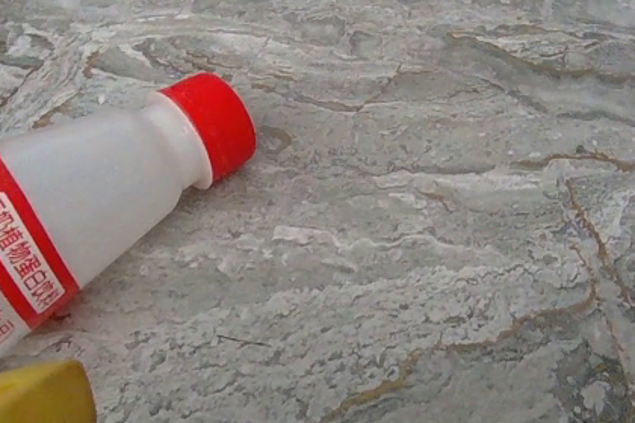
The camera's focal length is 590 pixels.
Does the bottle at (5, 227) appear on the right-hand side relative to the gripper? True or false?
False.
